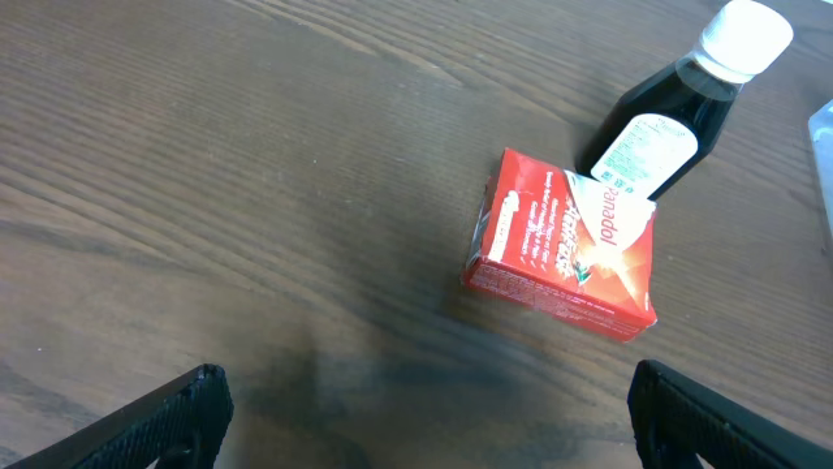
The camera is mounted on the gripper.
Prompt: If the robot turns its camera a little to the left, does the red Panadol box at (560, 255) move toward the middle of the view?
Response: no

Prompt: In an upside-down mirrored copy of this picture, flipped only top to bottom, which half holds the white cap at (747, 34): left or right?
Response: right

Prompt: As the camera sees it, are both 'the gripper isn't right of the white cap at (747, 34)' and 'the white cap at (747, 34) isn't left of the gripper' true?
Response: yes

